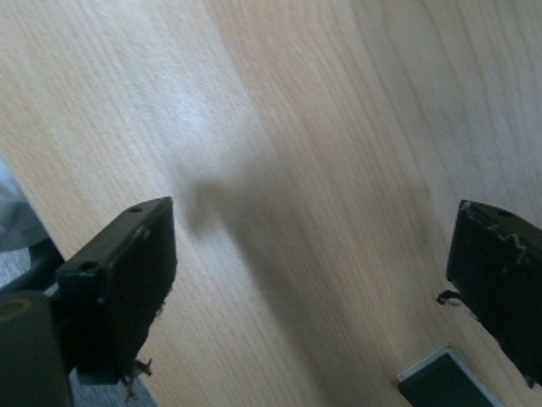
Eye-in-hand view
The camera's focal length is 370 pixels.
depth from camera for the spot at (390, 82)
Report lengths in centimeters. Around 10.2 cm.
What's the distance from my viewpoint to the spot at (121, 148)? Report lengths in centimeters. I'd say 11.3 cm.
At what distance from the camera does the spot at (378, 190) appear? Report lengths in centimeters. The depth is 11.0 cm.
Checking: how far is the spot at (427, 270) from my camera right now? Report lengths in centimeters. Estimated at 11.5 cm.
how far away is the spot at (427, 270) from the spot at (378, 190)
Report lengths in centimeters. About 3.1 cm.
